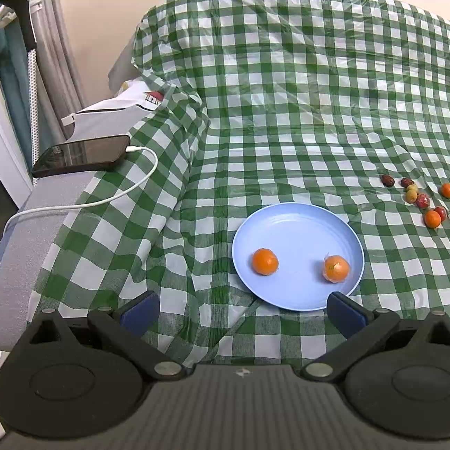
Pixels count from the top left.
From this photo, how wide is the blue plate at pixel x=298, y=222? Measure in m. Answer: Around 0.201 metres across.
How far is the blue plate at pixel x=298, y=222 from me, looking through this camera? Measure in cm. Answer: 43.3 centimetres, roughly.
